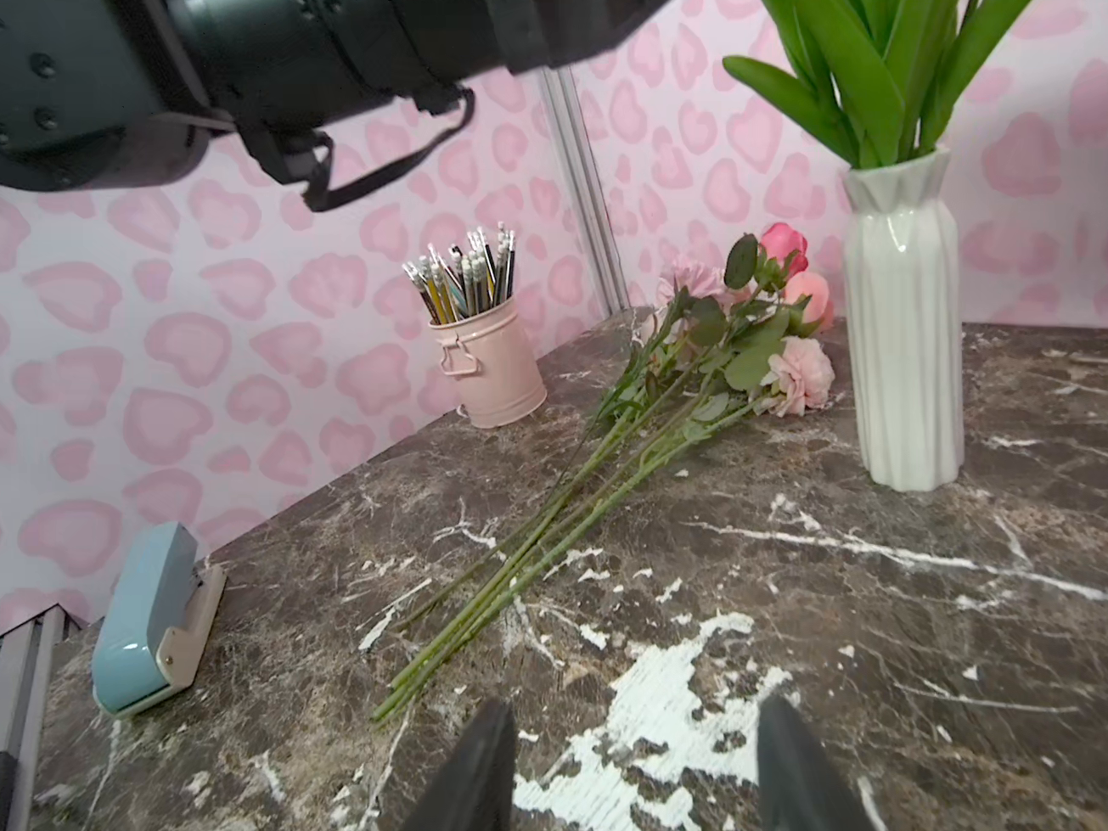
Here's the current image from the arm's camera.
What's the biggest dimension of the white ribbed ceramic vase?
approximately 0.179 m

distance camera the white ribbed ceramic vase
approximately 0.315 m

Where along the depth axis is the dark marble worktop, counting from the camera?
approximately 0.281 m

